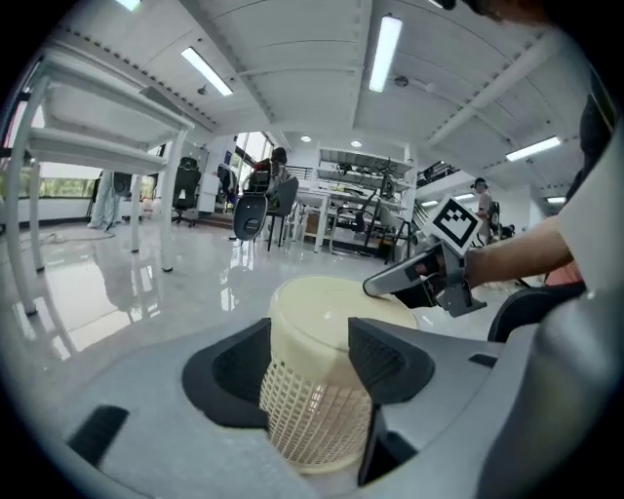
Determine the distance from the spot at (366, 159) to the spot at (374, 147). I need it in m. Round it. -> 3.3 m
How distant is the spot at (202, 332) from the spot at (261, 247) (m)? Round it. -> 1.4 m
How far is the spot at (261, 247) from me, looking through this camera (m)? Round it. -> 1.7 m
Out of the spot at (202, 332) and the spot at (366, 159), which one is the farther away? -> The spot at (366, 159)
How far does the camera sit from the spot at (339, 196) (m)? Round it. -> 2.7 m
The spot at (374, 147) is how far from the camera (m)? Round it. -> 4.8 m
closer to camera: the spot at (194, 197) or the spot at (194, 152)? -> The spot at (194, 197)
